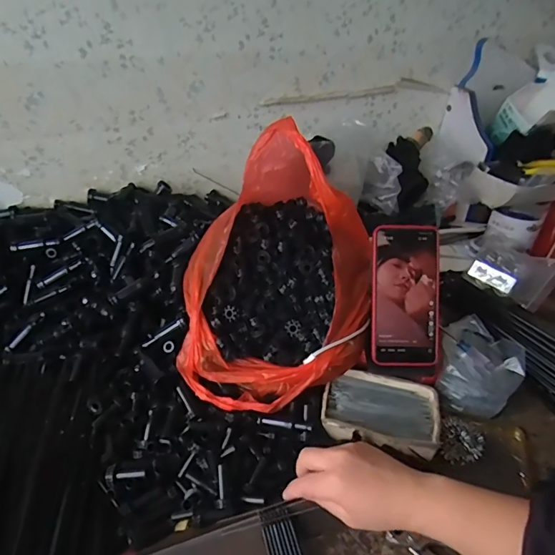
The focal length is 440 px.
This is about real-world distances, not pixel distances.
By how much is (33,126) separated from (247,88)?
0.319 metres

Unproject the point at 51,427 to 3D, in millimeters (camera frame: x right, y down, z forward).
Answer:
(-232, 154, 454)

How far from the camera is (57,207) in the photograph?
687 millimetres

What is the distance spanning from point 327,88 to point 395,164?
0.563 ft

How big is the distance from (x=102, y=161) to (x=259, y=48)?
29.8cm

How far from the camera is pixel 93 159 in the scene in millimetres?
681

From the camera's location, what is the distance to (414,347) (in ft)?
1.712

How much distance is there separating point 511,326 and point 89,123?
0.659 metres

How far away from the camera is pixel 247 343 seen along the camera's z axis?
0.503 m

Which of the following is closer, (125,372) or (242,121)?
(125,372)

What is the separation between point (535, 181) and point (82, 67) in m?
0.717

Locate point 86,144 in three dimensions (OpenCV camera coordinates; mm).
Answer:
(-286, -200, 664)

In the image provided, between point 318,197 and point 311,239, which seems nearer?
point 318,197

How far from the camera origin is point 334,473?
380 mm

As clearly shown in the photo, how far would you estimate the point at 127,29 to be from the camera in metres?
0.597

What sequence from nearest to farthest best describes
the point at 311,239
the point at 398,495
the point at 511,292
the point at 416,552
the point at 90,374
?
the point at 398,495 < the point at 416,552 < the point at 90,374 < the point at 311,239 < the point at 511,292

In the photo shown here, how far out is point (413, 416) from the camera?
0.511 m

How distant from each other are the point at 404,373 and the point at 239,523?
9.87 inches

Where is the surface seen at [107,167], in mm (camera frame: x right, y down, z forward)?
(-266, -172, 694)

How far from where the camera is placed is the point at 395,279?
1.703ft

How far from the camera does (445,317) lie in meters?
0.676

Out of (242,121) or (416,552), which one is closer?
(416,552)

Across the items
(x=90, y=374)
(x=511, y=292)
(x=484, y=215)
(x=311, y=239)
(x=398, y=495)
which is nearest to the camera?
(x=398, y=495)
